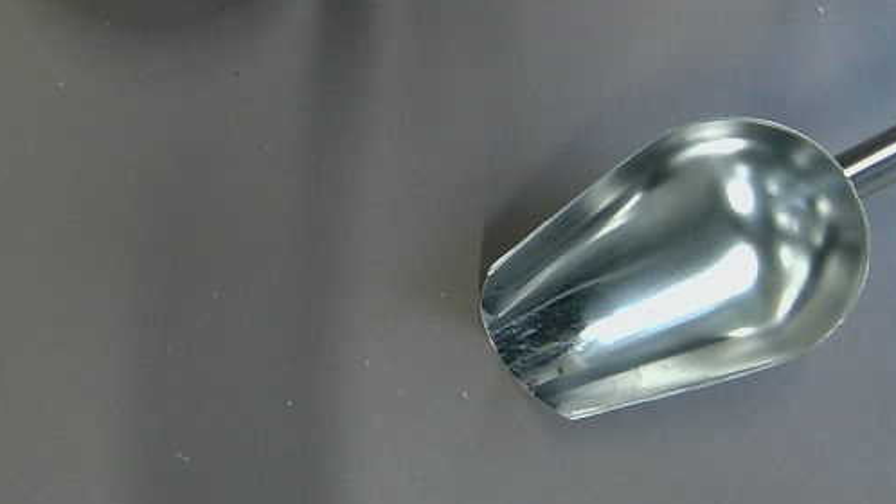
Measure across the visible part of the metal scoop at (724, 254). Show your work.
Real size ~ 9.9 cm
Endpoints: (688, 124), (757, 370)
Size in pixels = sqrt((757 - 688)**2 + (370 - 124)**2) = 255 px
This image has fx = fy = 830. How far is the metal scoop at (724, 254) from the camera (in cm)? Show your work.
Distance from the camera = focal length * real size / size in pixels = 830 * 9.9 / 255 = 32.2 cm
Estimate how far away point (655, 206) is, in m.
0.331
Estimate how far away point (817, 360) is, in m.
0.351
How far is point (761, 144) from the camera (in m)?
0.321
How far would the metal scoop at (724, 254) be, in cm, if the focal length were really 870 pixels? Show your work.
Distance from the camera = focal length * real size / size in pixels = 870 * 9.9 / 255 = 33.8 cm
